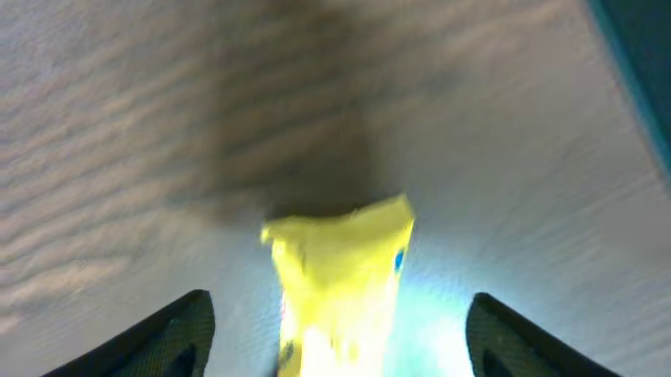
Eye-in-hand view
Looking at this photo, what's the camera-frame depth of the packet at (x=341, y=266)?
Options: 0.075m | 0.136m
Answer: 0.136m
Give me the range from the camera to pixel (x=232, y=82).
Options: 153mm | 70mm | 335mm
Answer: 153mm
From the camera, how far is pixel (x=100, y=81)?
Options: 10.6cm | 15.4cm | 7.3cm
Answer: 15.4cm
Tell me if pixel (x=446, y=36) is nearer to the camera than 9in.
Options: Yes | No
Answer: Yes
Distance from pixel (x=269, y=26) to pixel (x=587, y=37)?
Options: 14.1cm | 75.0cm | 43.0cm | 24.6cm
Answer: 14.1cm
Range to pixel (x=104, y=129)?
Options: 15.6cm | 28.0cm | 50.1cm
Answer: 15.6cm
